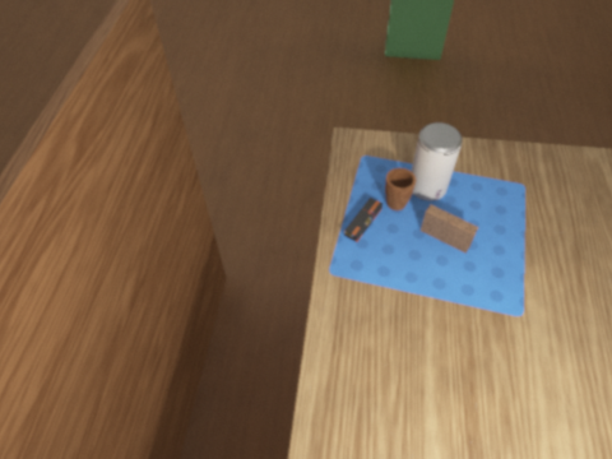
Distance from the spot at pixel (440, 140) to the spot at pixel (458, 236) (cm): 15.0 centimeters
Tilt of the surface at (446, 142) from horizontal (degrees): 2°
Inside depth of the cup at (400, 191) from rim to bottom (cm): 5.9 centimeters
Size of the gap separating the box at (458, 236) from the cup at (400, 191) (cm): 3.8 centimeters
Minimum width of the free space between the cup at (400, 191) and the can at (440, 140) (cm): 0.9 centimeters
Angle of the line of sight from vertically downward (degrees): 37°
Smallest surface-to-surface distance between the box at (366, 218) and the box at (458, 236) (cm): 7.4 centimeters
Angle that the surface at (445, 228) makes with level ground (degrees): 89°
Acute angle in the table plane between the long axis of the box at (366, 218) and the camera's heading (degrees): 35°
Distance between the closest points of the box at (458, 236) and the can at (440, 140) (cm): 4.7 centimeters
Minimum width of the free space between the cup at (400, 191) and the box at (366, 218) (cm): 0.9 centimeters
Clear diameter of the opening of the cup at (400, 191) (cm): 3.9 centimeters
